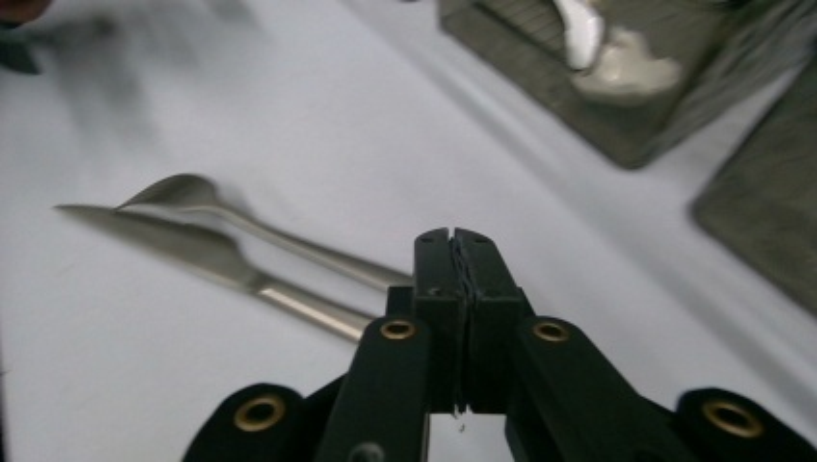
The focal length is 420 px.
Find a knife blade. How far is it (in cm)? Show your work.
Position in the image: (187, 245)
Edges: (207, 278), (225, 238)
Size in the image = sqrt((225 - 207)**2 + (278 - 238)**2) = 44 px
Actual size ~ 1.9 cm
Depth = focal length * actual size / size in the image = 420 * 1.9 / 44 = 18.1 cm
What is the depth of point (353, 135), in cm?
21.4
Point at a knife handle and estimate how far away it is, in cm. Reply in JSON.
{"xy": [342, 320], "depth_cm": 15.9}
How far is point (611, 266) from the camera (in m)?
0.162
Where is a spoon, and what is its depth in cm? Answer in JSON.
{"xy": [185, 193], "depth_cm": 18.4}
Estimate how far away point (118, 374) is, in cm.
16.3
